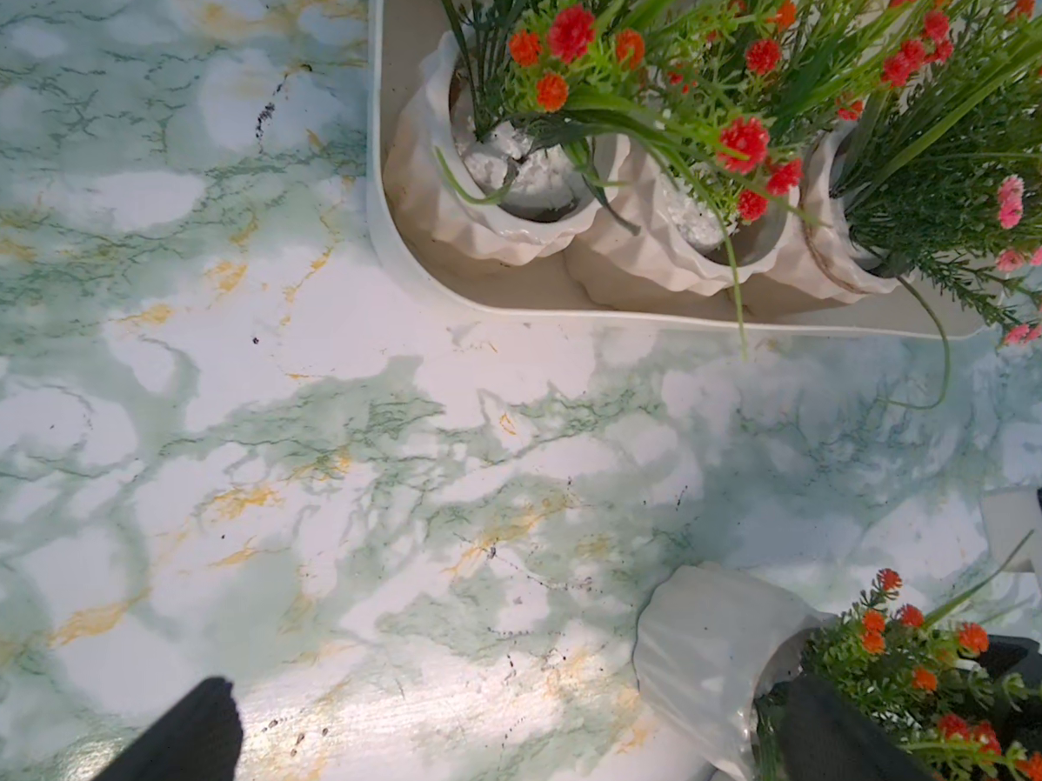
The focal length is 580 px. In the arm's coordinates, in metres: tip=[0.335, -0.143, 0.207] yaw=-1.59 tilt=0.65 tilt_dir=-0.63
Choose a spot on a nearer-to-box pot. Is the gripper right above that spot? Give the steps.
Nearer-to-box pot: pixel (703, 656)
Going straight down, the gripper lands at: (335, 516)
Error right in the picture ≈ 0.169 m
Error up in the picture ≈ -0.069 m
Picture right, in the arm's axes = (cos(yaw), sin(yaw)) = (cos(-1.59), sin(-1.59)) = (-0.019, -1.000)
Picture up, in the arm's axes = (-sin(yaw), cos(yaw)) = (1.000, -0.019)
Move = error right × picture right + error up × picture up = 0.169 × (-0.019, -1.000) + (-0.069) × (1.000, -0.019) = (-0.072, -0.168) m
New position = tip + move = (0.335, -0.143) + (-0.072, -0.168) = (0.263, -0.311) m
Distance to move = √((-0.072)² + (-0.168)²) = 0.183 m
Lined up (within 0.02 m)? 0.183 ≥ 0.02, so no
